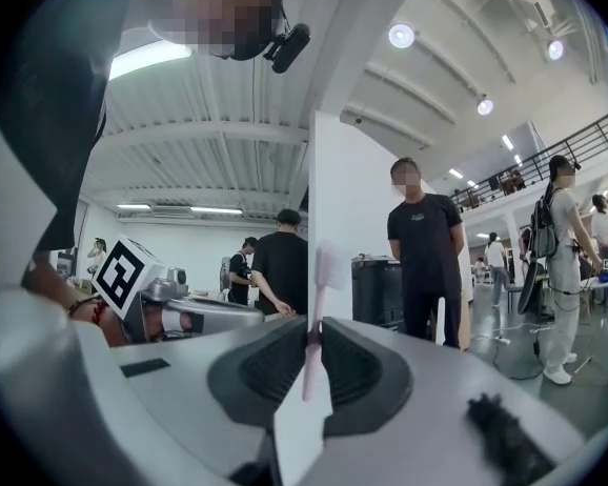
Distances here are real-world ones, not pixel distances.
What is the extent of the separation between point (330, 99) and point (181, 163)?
2.554 metres

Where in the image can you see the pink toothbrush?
(315, 321)

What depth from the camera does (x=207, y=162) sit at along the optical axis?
7.354 feet

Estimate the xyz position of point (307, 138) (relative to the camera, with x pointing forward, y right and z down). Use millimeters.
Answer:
(1641, 27, -1217)

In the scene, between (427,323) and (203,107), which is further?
(203,107)

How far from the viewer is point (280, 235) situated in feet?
4.365

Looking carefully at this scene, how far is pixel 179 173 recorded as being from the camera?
95.27 inches

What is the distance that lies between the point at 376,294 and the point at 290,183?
7.815 feet

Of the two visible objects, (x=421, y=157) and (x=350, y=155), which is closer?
(x=350, y=155)

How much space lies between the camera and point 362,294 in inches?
48.51

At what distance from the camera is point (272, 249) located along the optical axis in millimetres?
1252

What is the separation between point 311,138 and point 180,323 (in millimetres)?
1515

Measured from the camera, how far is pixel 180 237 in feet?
12.772

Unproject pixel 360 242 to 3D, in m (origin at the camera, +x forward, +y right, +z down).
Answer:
(1.870, 0.690, -0.004)

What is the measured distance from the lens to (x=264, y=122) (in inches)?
61.98

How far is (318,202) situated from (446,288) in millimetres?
940

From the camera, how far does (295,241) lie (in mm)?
1307

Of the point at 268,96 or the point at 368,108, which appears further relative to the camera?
the point at 368,108
